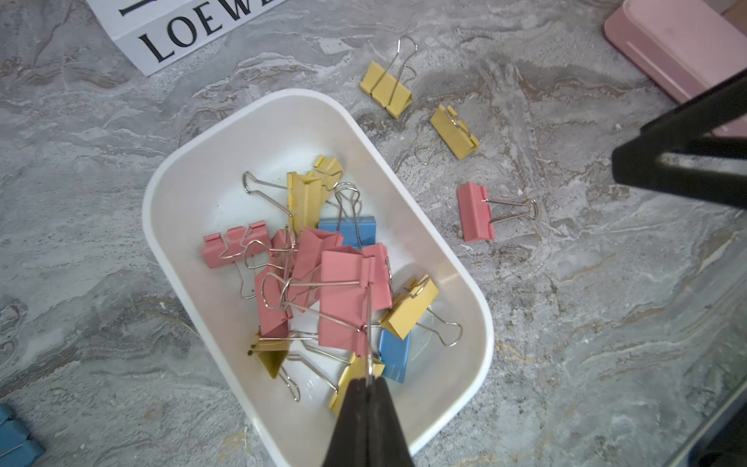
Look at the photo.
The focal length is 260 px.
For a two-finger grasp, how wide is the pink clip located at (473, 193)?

2.9 cm

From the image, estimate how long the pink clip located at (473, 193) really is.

5.2 cm

